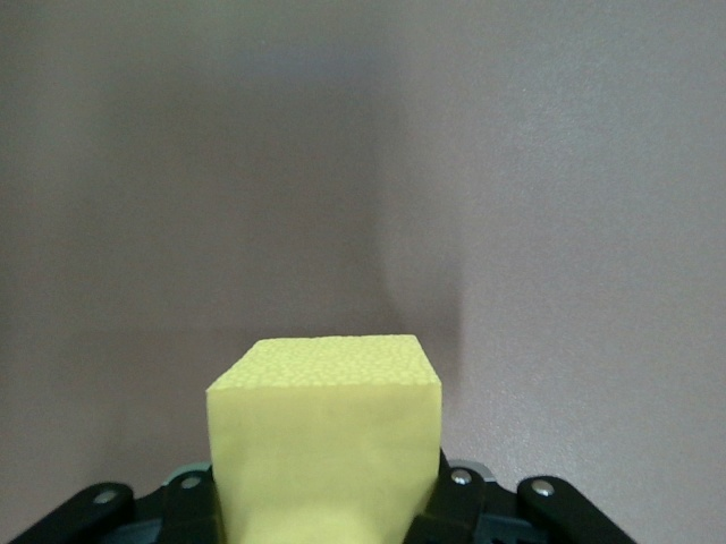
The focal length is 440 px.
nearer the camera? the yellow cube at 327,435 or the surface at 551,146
yellow cube at 327,435
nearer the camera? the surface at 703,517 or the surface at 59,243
surface at 703,517
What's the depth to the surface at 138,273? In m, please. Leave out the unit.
0.198
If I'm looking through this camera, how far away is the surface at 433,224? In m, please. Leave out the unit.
0.185
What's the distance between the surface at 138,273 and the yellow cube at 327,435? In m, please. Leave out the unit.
0.137
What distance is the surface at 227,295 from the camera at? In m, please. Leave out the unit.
0.193
